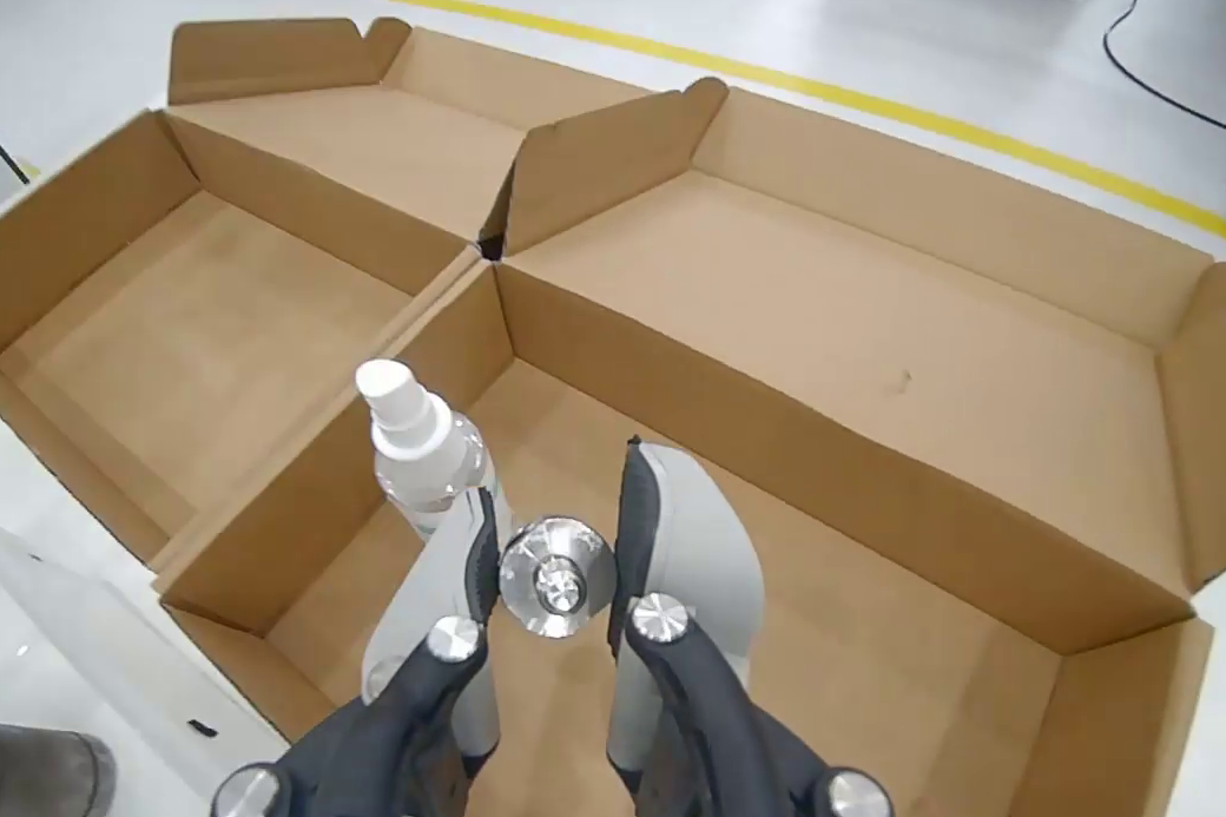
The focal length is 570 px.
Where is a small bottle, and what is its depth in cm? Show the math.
Position in the image: (432, 450)
Edges: (375, 471), (480, 435)
Apparent span = √((480 - 375)² + (471 - 435)²) = 111 px
Real span ≈ 3.6 cm
Distance from the camera = focal length · real span / apparent span = 570 · 3.6 / 111 = 18.5 cm
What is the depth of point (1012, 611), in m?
0.232
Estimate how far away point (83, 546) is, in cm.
31.0
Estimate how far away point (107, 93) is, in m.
2.007
